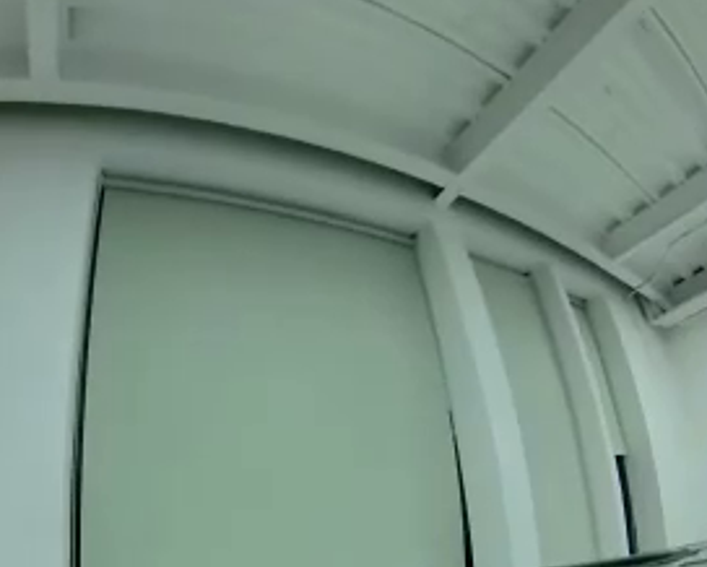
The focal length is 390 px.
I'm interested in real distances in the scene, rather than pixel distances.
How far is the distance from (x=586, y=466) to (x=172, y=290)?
265.1 cm

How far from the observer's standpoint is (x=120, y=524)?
86.5cm

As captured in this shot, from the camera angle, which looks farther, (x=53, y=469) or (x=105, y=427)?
(x=105, y=427)

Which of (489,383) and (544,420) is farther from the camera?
(544,420)

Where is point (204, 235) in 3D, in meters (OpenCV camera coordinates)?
(-0.632, -0.235, 1.687)

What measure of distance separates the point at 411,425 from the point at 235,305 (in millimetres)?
948

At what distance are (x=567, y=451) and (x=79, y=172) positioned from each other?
2977 millimetres

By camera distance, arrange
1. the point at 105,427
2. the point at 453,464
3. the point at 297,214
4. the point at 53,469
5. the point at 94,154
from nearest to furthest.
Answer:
1. the point at 53,469
2. the point at 105,427
3. the point at 94,154
4. the point at 453,464
5. the point at 297,214

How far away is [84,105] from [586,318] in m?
3.80

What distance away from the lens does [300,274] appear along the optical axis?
6.099 ft

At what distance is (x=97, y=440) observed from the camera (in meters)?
0.97

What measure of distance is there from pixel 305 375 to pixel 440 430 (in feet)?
2.45

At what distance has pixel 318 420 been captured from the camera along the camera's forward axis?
1479 millimetres

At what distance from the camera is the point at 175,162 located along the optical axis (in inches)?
66.03

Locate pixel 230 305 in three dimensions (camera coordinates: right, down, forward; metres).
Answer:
(-0.487, 0.074, 1.550)

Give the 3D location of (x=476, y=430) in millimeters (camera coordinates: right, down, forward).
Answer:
(609, 652, 1817)

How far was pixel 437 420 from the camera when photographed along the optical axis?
1.86 metres

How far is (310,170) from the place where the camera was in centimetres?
201.7

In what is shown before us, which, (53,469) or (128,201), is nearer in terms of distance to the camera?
(53,469)

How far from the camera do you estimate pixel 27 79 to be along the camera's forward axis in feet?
4.05

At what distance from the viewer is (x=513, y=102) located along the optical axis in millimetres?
2137

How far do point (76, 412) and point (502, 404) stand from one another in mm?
1857

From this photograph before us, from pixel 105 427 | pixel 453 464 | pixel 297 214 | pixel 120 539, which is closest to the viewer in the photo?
pixel 120 539
